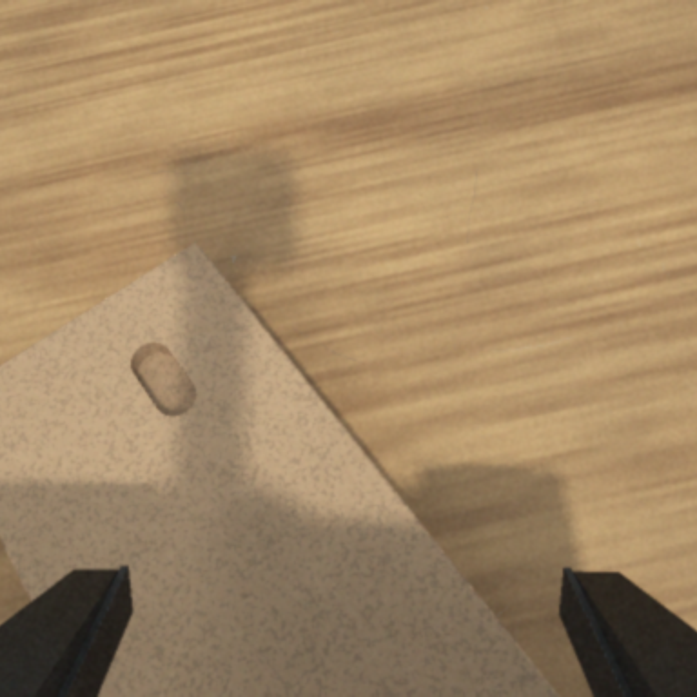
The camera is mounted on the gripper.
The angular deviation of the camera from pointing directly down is 28 deg.
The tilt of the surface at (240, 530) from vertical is 90 deg.
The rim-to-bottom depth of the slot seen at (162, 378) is 0.5 cm.
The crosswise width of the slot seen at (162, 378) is 0.9 cm.
